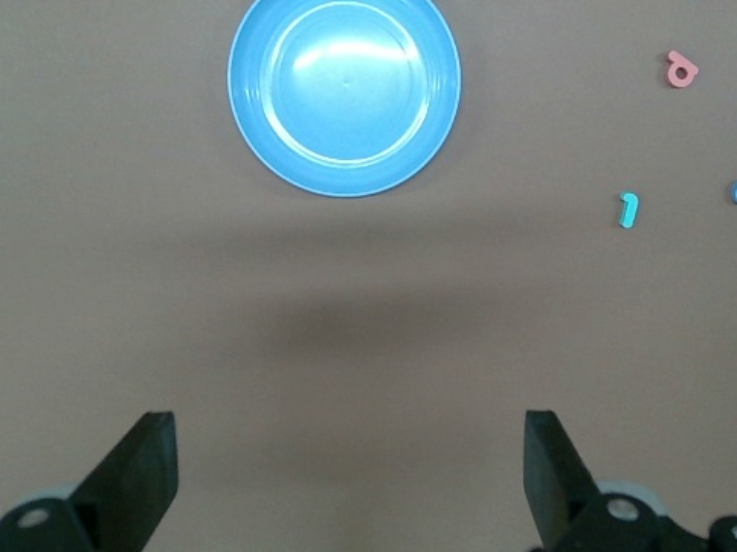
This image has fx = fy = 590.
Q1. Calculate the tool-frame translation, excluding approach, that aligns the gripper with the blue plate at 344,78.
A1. 3.0 centimetres to the left, 13.7 centimetres up

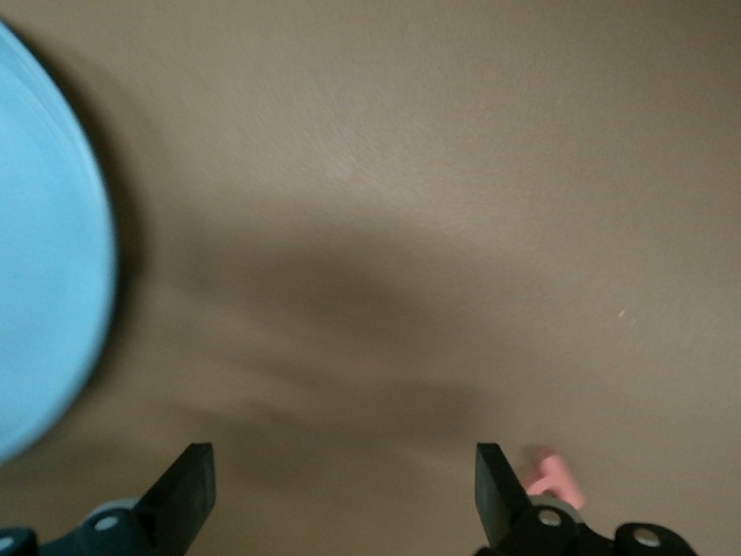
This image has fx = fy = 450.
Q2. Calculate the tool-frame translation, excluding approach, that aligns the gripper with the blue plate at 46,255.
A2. 12.3 centimetres to the left, 7.2 centimetres up

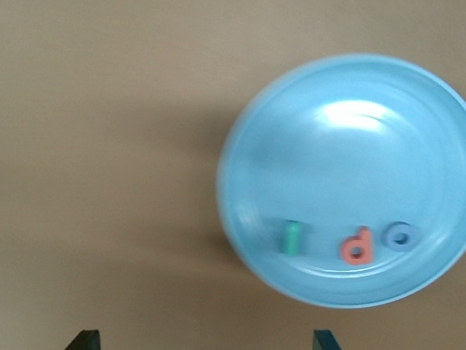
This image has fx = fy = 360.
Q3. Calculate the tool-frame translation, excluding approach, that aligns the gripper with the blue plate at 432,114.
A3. 16.0 centimetres to the right, 11.8 centimetres up

